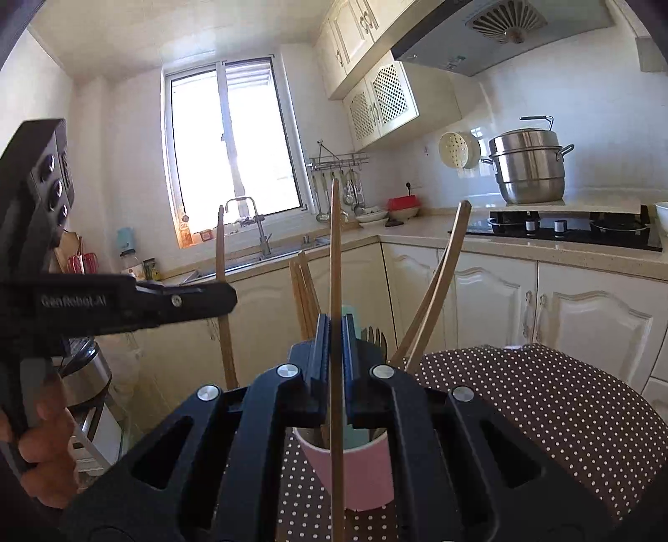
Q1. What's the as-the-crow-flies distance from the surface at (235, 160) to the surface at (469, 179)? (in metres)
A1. 1.48 m

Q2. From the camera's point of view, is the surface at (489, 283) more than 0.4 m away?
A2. yep

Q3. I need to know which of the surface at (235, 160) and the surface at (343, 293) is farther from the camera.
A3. the surface at (235, 160)

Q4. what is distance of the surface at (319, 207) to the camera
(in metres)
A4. 1.72 m

